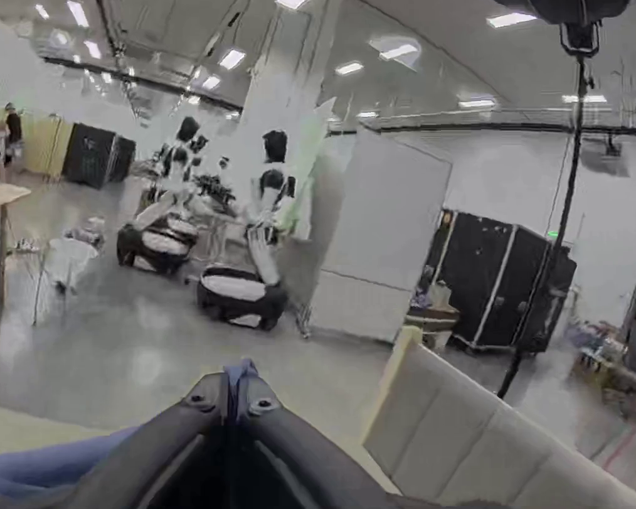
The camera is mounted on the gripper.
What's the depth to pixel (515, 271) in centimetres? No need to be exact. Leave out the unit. 371
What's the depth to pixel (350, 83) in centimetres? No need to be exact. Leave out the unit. 696
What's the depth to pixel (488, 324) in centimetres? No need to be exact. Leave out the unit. 374
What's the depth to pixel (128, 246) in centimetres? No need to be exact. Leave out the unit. 300
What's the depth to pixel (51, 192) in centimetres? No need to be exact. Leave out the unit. 485
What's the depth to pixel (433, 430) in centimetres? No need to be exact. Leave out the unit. 80
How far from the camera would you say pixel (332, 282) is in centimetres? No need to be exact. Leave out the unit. 304
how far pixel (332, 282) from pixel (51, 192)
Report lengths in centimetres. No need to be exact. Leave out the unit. 512
